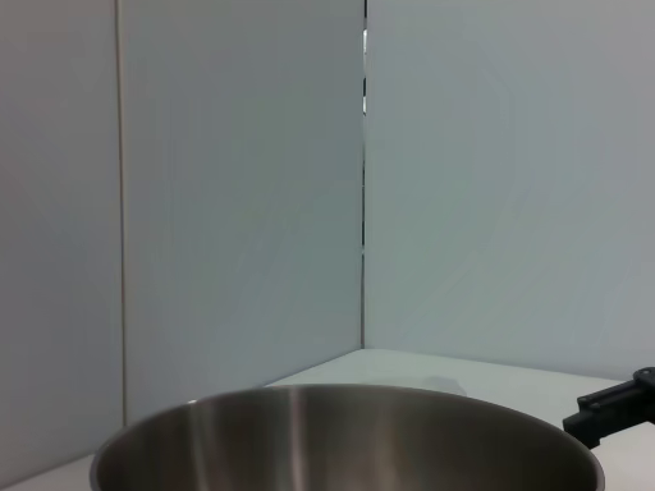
The distance from the camera to the spot at (517, 449) is 398 mm.
In camera coordinates, the spot at (438, 363) has a depth of 884 mm.
From the lens, the spot at (168, 439) is about 397 mm away.
Of the spot at (631, 258) and the spot at (594, 450), nearest the camera position is the spot at (594, 450).
The camera depth at the spot at (213, 51) is 691 mm.
The camera depth at the spot at (233, 287) is 736 mm.
